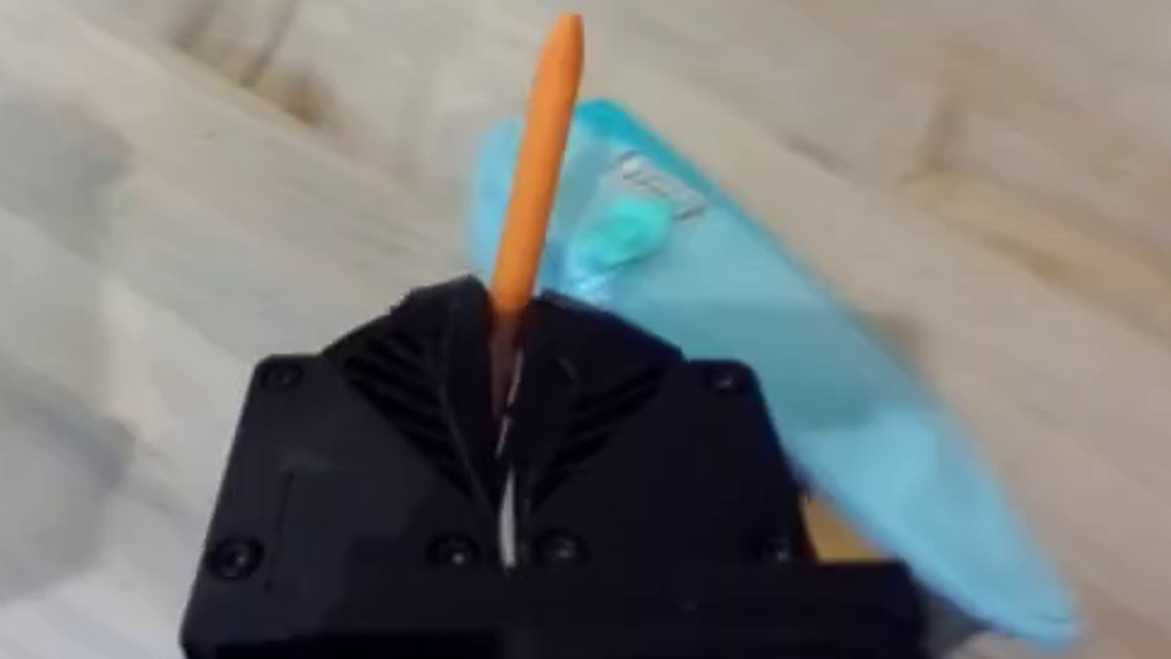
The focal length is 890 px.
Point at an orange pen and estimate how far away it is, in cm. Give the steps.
Location: (534, 163)
Endpoints: (499, 343), (569, 16)
Size in pixels = √((569 − 499)² + (343 − 16)²) = 334 px
Actual size ≈ 7.3 cm
Depth = focal length × actual size ÷ size in pixels = 890 × 7.3 ÷ 334 = 19.5 cm
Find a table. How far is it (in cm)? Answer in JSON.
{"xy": [6, 112], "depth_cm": 36.6}
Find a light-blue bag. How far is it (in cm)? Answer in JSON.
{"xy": [803, 391], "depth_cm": 25.5}
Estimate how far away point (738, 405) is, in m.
0.15
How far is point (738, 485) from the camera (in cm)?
13.4
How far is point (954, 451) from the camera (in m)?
0.26
